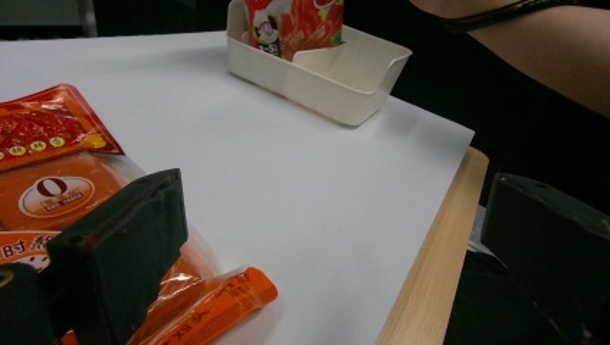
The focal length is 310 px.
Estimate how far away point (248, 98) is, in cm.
39.9
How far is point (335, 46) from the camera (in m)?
0.467
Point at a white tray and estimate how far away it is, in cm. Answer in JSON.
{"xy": [335, 86], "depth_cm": 36.9}
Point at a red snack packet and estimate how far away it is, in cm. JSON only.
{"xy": [292, 25], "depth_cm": 39.9}
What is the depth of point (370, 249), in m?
0.236
